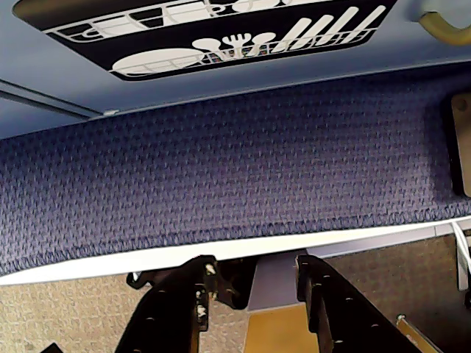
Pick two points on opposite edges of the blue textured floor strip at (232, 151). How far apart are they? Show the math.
Physical size: about 8.4 cm
Edges: (226, 97), (243, 238)
Size in the image = sqrt((243 - 226)^2 + (238 - 97)^2) = 142 px
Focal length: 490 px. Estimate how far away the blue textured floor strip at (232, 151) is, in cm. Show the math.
Distance from the camera = focal length * physical size / size in the image = 490 * 8.4 / 142 = 29.0 cm
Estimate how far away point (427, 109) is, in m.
0.28
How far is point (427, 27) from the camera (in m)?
0.20
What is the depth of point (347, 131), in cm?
28.4
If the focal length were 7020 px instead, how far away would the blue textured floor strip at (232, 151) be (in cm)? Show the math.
Distance from the camera = focal length * physical size / size in the image = 7020 * 8.4 / 142 = 415.3 cm
